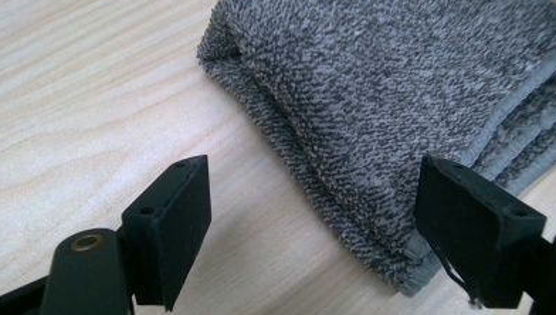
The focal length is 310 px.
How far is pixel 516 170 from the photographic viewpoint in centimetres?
11.2

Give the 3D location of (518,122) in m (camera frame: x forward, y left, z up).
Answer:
(0.123, -0.099, 0.014)

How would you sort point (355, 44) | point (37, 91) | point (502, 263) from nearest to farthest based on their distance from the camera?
point (502, 263), point (355, 44), point (37, 91)

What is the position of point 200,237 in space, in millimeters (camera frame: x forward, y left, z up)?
(88, 22, -23)

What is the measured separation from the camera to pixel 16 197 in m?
0.118

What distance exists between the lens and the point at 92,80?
0.138m

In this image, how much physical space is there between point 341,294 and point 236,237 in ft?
0.143

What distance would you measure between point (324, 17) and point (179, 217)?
0.308 feet

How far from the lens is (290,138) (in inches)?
4.94

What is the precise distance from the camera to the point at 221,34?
0.115 meters

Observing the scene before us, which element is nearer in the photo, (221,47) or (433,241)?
(433,241)

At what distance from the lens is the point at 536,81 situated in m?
0.123

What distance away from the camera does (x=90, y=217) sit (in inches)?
4.58

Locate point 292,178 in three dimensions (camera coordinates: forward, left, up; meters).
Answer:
(0.124, -0.006, -0.008)

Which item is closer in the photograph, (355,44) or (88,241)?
(88,241)

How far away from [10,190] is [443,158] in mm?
156

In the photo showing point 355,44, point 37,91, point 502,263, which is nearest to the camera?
point 502,263

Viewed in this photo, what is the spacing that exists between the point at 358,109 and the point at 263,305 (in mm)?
79

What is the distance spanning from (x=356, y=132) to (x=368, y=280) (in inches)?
2.14

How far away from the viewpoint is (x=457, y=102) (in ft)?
0.391

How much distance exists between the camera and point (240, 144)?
0.425 feet

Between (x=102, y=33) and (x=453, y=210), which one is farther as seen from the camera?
(x=102, y=33)

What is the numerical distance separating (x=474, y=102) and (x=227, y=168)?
0.101 meters
